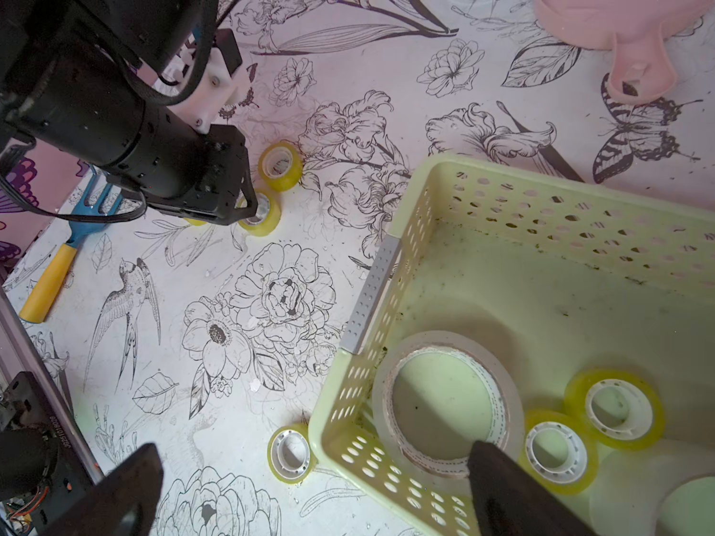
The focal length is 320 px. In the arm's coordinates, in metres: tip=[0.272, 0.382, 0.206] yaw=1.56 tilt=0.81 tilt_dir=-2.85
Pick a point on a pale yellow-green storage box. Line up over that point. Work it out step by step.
Pale yellow-green storage box: at (366, 445)
Where the gripper would land: (378, 420)
Gap right in the picture ≈ -0.012 m
Gap up in the picture ≈ -0.018 m
Picture right, in the arm's axes = (cos(yaw), sin(yaw)) = (cos(1.56), sin(1.56)) = (0.011, 1.000)
Picture up, in the arm's axes = (-sin(yaw), cos(yaw)) = (-1.000, 0.011)
Move = gap right · picture right + gap up · picture up = -0.012 · (0.011, 1.000) + (-0.018) · (-1.000, 0.011) = (0.018, -0.012) m
Target = tip + move = (0.272, 0.382) + (0.018, -0.012) = (0.290, 0.370) m
Distance to move = √(0.018² + (-0.012)²) = 0.022 m
Lined up before the move (within 0.02 m)? 0.022 ≥ 0.02, so no
